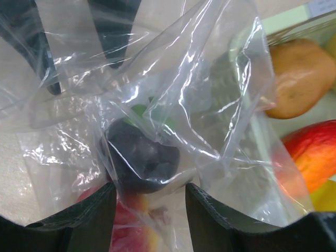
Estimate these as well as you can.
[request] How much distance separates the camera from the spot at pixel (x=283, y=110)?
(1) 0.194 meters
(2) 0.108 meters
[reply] 1
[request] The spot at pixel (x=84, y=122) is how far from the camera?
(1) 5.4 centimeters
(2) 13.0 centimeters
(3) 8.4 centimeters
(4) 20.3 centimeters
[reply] 4
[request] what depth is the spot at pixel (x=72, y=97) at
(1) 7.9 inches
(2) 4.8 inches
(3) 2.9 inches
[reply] 1
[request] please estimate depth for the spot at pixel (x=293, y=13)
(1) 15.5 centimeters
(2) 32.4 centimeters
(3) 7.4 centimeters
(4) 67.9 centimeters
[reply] 1
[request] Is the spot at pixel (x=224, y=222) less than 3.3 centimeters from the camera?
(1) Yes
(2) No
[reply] 2
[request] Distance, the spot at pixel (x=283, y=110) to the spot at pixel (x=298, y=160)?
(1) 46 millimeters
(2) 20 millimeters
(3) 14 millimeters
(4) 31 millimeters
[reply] 1
